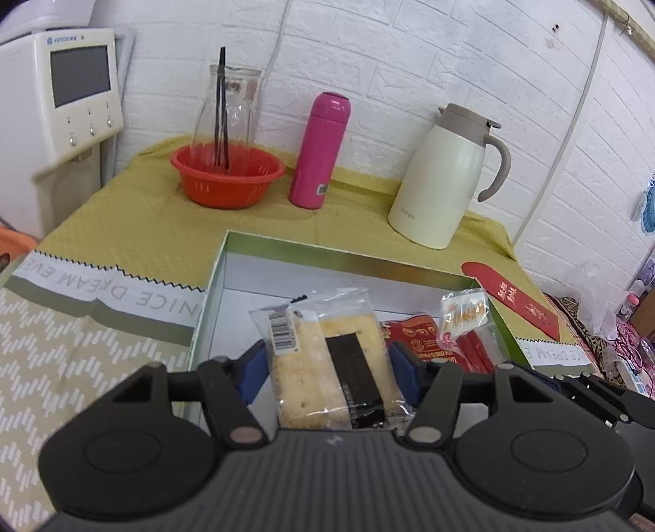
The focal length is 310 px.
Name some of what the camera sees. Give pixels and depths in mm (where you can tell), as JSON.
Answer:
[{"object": "pink flask", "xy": [319, 150], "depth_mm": 466}, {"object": "red snack packet", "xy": [414, 332], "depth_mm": 312}, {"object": "open green-rimmed box", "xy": [287, 244], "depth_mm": 277}, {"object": "red basket", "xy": [227, 180], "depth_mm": 375}, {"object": "clear-wrapped cracker sandwich pack", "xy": [328, 360]}, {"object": "cream jug", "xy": [446, 176], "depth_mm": 477}]

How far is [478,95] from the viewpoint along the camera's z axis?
0.491 metres

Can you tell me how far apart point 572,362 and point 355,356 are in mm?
472

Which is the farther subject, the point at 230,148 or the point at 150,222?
the point at 230,148

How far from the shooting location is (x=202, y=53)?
407 mm

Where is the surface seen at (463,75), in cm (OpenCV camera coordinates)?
(24.4, -38.3, 46.6)

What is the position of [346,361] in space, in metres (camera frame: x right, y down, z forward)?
(0.004, 0.041, 0.135)

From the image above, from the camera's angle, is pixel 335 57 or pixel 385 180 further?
pixel 385 180

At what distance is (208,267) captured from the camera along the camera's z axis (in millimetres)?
318

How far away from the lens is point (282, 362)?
0.433 ft

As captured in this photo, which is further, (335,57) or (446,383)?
(335,57)

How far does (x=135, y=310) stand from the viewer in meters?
0.237

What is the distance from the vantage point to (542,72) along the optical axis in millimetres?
446

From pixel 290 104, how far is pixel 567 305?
942 millimetres

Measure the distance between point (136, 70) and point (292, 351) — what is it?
24.45 inches

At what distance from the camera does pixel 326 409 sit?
12.0cm

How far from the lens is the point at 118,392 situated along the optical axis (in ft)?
0.221

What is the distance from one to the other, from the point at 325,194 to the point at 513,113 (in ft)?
1.475
